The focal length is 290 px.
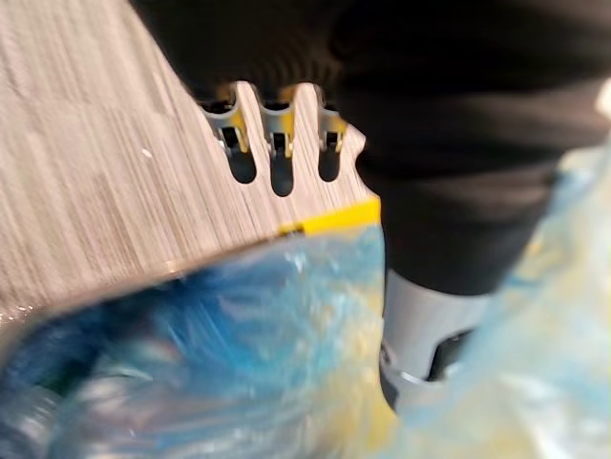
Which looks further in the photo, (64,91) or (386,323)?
(64,91)

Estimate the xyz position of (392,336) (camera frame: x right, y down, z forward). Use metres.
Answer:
(0.024, 0.031, 0.091)

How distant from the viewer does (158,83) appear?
2.204 feet

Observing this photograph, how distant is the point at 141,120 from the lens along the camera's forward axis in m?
0.619

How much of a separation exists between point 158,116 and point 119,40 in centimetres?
16.4

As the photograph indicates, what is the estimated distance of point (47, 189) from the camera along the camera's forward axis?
45.9 cm

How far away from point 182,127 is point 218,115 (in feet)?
2.330

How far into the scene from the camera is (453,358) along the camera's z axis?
0.302ft

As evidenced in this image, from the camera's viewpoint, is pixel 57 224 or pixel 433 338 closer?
pixel 433 338

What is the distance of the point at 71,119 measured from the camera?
0.506 meters

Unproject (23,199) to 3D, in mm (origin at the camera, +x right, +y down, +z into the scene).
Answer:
(-444, -59, 431)

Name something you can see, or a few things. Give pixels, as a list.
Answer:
- blue bag (191, 363)

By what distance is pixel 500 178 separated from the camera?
0.166 ft

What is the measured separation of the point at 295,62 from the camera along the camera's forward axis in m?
0.058

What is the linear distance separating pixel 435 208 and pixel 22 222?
592 millimetres

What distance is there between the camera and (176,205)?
0.646 meters

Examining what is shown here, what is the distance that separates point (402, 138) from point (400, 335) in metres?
0.057

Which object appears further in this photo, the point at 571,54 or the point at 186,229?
the point at 186,229
